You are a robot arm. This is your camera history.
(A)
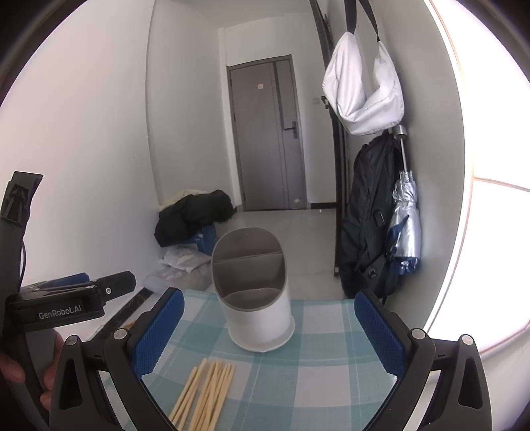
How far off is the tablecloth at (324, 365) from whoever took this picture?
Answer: The tablecloth at (324, 365) sits about 24.8 cm away.
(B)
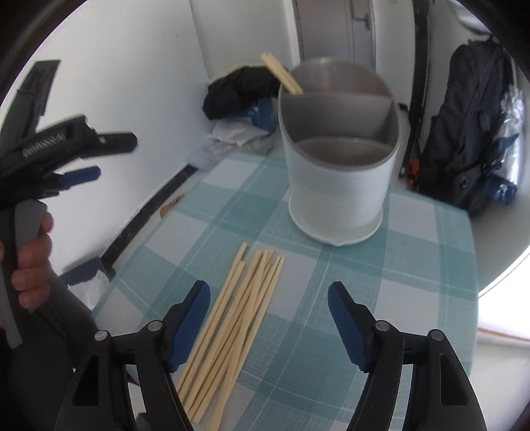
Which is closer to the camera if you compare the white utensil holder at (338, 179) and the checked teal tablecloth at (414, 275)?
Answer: The white utensil holder is in front.
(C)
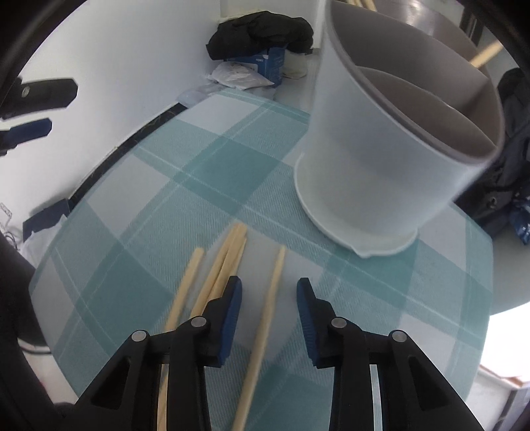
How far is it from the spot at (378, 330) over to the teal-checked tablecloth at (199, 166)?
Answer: I get 19.4 cm.
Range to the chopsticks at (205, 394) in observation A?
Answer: The camera is 20.8 cm from the chopsticks at (205, 394) in observation A.
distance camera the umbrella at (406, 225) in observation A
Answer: Its depth is about 35.7 cm.
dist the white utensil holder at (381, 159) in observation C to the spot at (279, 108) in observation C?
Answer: Estimated: 19.7 cm.
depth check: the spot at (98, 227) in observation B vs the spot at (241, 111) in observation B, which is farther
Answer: The spot at (241, 111) in observation B, I'd say.
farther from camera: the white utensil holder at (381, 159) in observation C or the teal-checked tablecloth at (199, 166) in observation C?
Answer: The teal-checked tablecloth.
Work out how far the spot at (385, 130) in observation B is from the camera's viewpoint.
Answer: Roughly 15.6 cm from the viewpoint.
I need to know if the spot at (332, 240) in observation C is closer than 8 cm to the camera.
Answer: No.
